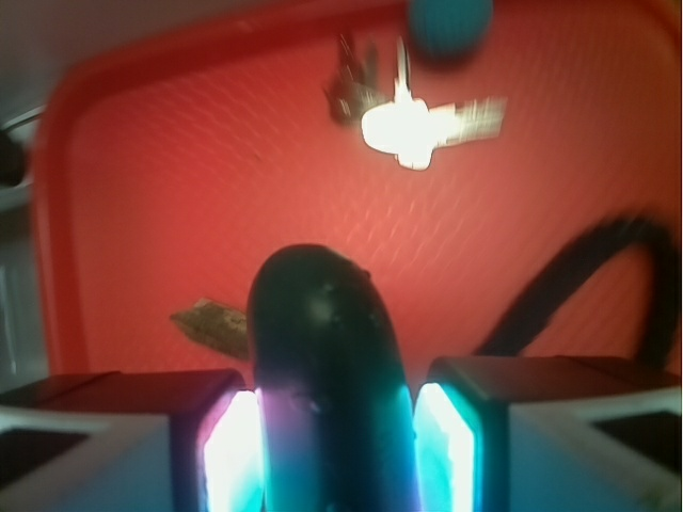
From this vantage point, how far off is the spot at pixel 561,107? About 184 mm.
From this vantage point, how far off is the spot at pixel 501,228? About 189 mm.
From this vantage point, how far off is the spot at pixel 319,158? About 202 mm.
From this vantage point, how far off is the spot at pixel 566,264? About 185 mm.
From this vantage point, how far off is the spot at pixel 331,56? About 200 mm.
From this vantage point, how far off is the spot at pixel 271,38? About 199 mm.
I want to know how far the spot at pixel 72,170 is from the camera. About 223 mm.
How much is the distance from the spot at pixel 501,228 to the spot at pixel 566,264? About 40 mm.
